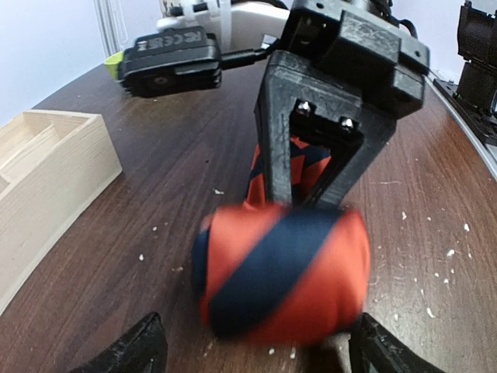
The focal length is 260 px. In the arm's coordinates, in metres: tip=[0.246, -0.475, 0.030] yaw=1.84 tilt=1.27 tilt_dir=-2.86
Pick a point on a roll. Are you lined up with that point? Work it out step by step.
Roll: at (283, 276)
Going straight down, the gripper lands at: (258, 330)
Gap right in the picture ≈ 0.009 m
Gap up in the picture ≈ 0.008 m
Picture right, in the arm's axes = (cos(yaw), sin(yaw)) = (cos(1.84), sin(1.84)) = (-0.266, 0.964)
Picture up, in the arm's axes = (-sin(yaw), cos(yaw)) = (-0.964, -0.266)
Move = gap right × picture right + gap up × picture up = 0.009 × (-0.266, 0.964) + 0.008 × (-0.964, -0.266) = (-0.010, 0.007) m
New position = tip + move = (0.246, -0.475) + (-0.010, 0.007) = (0.236, -0.468) m
Distance to move = √((-0.010)² + 0.007²) = 0.012 m
Lined up (within 0.02 m)? 0.012 < 0.02, so yes
